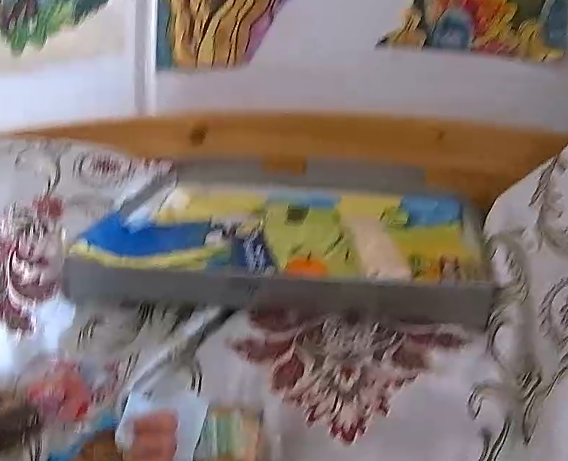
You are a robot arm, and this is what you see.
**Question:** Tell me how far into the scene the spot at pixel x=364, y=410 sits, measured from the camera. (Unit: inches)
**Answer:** 13in.

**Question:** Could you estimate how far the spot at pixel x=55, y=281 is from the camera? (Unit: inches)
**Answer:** 18in.

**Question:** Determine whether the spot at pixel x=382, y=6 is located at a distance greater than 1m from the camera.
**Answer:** No.

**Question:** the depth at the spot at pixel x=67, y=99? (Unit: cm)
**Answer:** 75cm.

